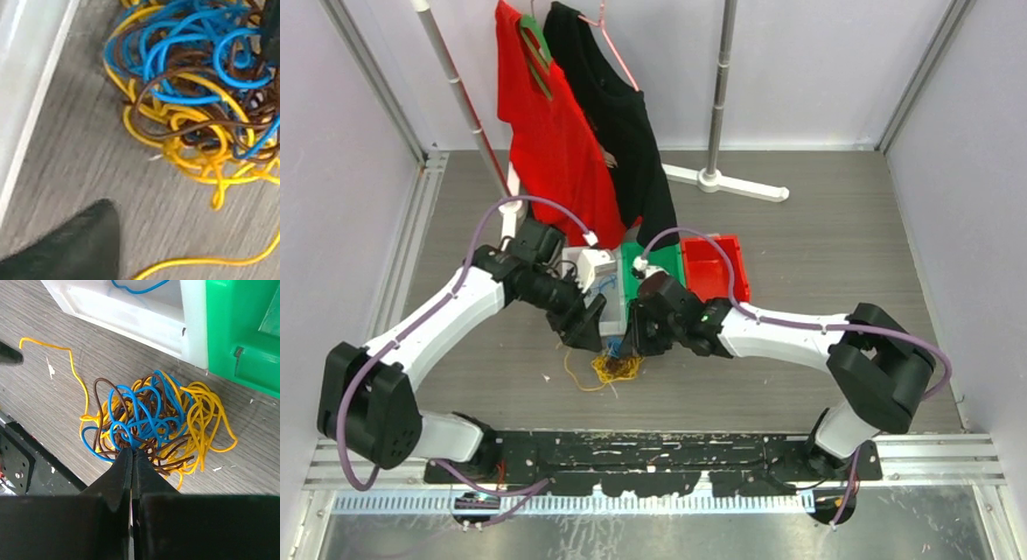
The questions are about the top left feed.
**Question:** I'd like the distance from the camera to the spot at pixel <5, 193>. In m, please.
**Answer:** Looks like 0.214 m.

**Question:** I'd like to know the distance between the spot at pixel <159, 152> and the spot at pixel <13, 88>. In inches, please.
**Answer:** Roughly 2.9 in in a straight line.

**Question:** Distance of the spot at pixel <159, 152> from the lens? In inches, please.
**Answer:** The depth is 10.1 in.

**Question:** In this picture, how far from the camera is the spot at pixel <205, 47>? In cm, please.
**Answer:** That's 21.4 cm.

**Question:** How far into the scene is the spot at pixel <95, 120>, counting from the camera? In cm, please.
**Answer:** That's 25.0 cm.

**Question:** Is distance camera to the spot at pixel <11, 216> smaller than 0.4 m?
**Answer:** yes

